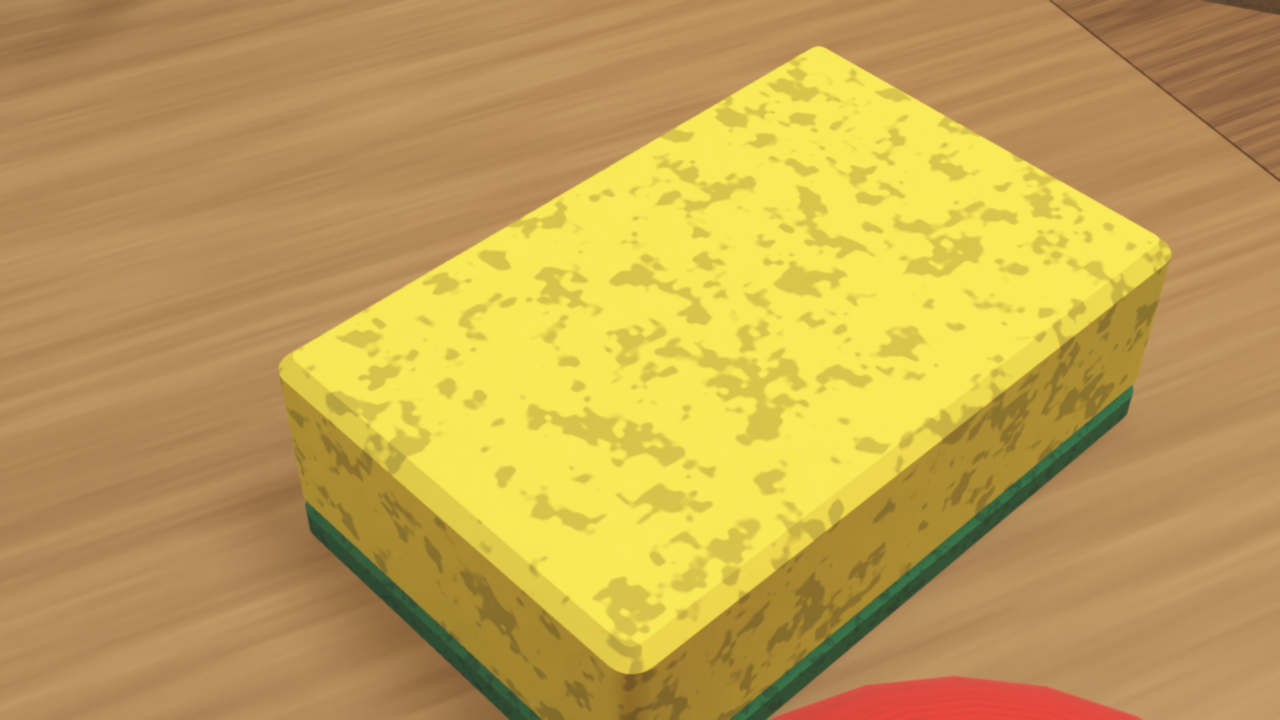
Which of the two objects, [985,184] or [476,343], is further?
[985,184]

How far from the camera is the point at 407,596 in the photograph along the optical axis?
0.227m

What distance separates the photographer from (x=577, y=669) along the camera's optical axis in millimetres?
196

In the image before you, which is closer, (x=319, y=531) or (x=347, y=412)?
(x=347, y=412)

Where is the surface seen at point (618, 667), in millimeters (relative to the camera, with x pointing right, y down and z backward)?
(-2, 32, -188)

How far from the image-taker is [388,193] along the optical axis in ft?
0.961

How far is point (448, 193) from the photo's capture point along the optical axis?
293 mm

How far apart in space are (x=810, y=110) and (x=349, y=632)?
9.7 centimetres

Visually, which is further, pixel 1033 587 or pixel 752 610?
pixel 1033 587

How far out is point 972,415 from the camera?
0.215 meters

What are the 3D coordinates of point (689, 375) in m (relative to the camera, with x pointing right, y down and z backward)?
(0.006, 0.002, -0.217)

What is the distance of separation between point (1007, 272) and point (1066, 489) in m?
0.036

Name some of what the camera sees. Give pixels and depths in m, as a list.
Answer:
- sponge (721, 400): 0.214 m

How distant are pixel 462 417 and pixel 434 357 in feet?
0.036

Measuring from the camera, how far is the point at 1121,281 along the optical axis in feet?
0.756

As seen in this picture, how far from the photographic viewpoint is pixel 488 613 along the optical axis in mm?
207

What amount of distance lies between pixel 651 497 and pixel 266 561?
6.3cm

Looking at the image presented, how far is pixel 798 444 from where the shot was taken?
20.9cm
